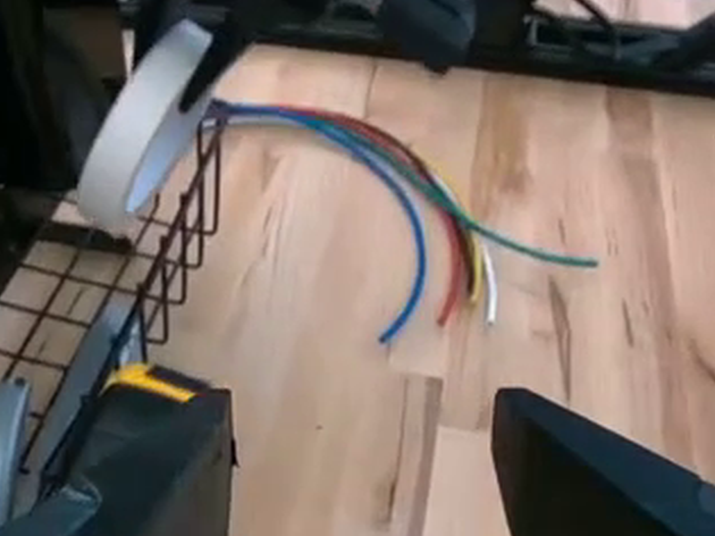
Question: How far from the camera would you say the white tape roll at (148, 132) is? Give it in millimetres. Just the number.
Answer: 292

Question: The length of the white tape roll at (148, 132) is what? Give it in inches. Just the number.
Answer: 3.5

